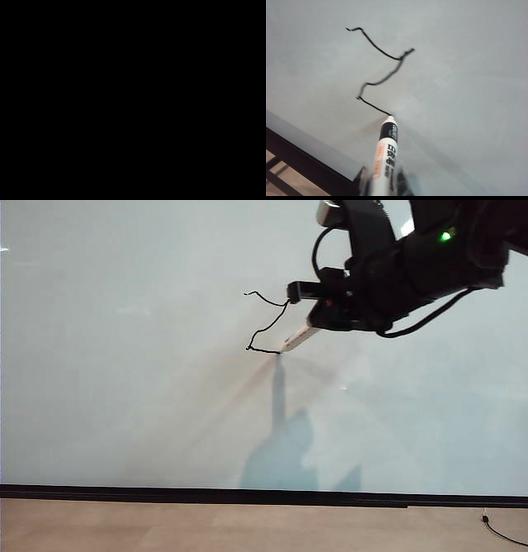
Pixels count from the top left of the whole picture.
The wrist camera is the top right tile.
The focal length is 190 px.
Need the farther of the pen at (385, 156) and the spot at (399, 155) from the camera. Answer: That's the spot at (399, 155).
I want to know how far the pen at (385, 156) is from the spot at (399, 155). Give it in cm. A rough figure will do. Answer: I get 12 cm.
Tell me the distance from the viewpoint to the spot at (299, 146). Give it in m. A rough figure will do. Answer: I'd say 0.38 m.
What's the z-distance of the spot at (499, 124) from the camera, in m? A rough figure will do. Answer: The spot at (499, 124) sits about 0.14 m away.
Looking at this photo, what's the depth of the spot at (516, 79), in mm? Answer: I'd say 120 mm.
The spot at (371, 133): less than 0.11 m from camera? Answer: No.
